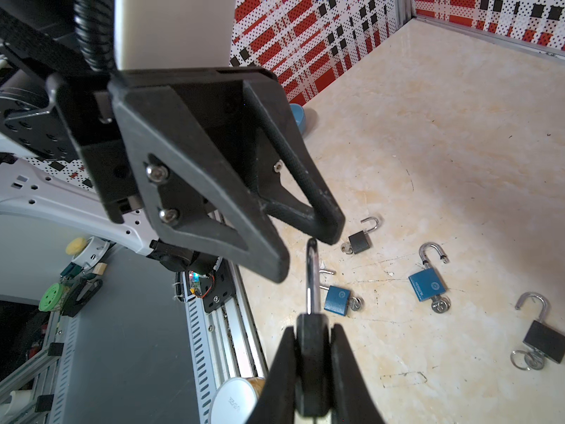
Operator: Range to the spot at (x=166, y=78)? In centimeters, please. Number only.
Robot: 10
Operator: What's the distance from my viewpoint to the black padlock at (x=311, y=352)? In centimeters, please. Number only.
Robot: 8
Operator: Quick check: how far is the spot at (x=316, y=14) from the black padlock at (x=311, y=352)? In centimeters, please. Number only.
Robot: 74
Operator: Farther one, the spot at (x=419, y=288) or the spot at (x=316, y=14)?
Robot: spot at (x=316, y=14)
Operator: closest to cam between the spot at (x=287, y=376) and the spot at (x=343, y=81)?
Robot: spot at (x=287, y=376)
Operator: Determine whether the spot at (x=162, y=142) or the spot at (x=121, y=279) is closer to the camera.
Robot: spot at (x=162, y=142)
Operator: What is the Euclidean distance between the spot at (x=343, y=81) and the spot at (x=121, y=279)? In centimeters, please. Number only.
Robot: 78
